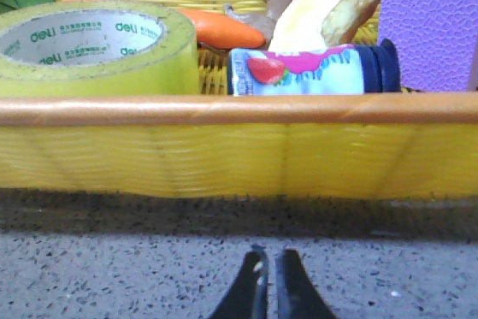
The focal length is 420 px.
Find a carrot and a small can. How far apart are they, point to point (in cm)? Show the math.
Carrot: at (221, 32), depth ~ 28.9 cm
Small can: at (346, 68), depth ~ 19.4 cm
Gap across the image ~ 8.3 cm
Depth gap = 28.9 - 19.4 = 9.5 cm
Distance = sqrt(gap across the image**2 + depth gap**2) = sqrt(8.3**2 + 9.5**2) = 12.6 cm
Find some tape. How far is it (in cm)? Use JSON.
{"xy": [97, 47], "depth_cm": 25.5}
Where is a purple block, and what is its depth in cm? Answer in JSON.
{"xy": [445, 17], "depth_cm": 23.6}
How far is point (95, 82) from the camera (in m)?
0.174
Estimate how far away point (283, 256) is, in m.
0.107
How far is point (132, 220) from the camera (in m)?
0.187
